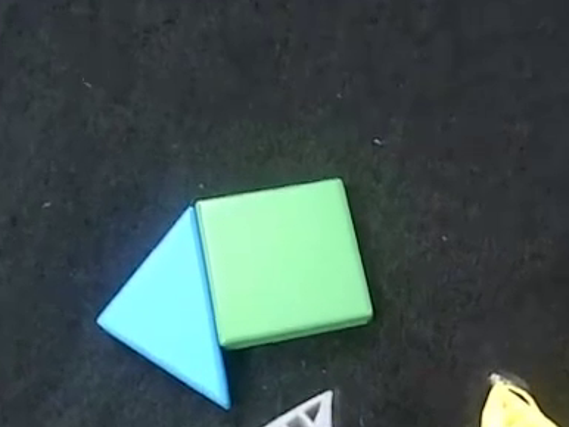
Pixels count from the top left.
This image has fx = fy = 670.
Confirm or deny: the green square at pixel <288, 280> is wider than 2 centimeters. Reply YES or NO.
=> YES.
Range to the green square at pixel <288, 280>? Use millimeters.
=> It's about 152 millimeters away.
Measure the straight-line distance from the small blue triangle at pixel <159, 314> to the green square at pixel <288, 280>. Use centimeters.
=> It's about 2.9 centimeters.
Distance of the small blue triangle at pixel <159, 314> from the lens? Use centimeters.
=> It's about 14.8 centimeters away.
